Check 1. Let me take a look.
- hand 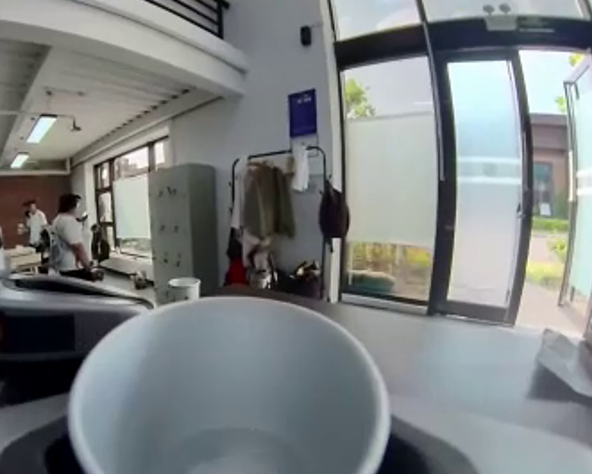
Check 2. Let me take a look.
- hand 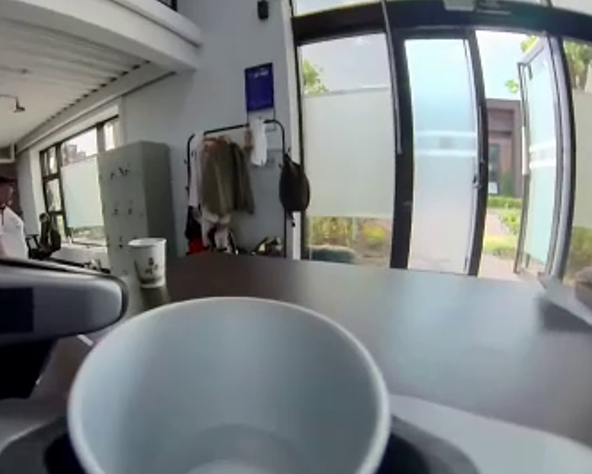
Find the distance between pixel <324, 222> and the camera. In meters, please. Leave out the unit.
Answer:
2.86
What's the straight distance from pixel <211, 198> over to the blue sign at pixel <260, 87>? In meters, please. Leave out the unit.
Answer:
1.19
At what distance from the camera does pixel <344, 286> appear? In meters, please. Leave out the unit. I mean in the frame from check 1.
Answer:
2.98
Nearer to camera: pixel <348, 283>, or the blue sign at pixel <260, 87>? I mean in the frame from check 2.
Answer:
pixel <348, 283>
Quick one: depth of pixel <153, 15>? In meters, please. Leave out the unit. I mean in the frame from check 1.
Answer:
1.72
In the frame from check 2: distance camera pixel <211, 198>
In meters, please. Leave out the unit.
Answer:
2.30
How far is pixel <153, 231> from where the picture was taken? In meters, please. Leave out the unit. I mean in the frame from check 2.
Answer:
2.74
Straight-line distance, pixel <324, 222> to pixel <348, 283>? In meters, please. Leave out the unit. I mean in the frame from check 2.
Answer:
2.36
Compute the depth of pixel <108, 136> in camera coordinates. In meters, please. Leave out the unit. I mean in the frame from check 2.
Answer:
3.50
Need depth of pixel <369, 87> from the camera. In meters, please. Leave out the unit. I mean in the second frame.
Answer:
2.47
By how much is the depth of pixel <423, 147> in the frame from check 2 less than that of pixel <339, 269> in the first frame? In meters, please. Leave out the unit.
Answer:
0.47
